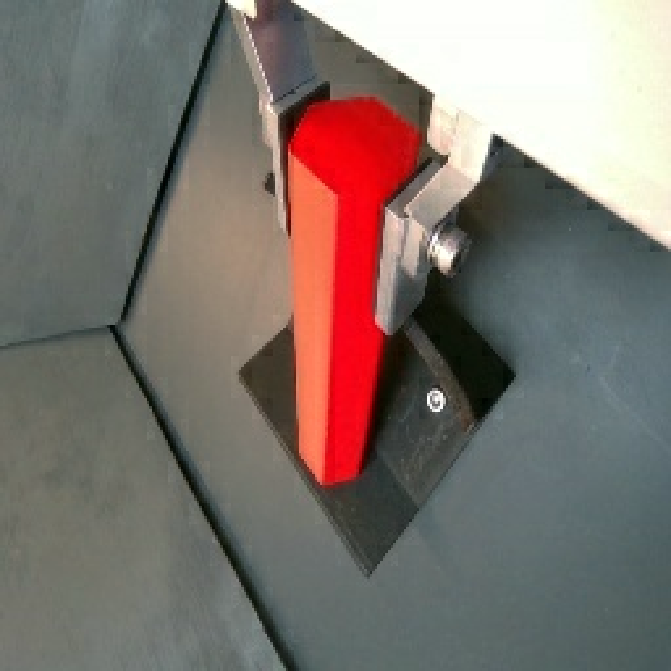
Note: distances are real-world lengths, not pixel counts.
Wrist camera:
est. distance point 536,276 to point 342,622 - 20.5 cm
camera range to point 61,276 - 36.5 cm
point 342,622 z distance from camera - 27.4 cm
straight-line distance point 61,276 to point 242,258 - 18.9 cm
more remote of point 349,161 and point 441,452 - point 441,452
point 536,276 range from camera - 19.5 cm
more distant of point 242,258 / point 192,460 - point 192,460
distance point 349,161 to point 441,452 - 14.5 cm
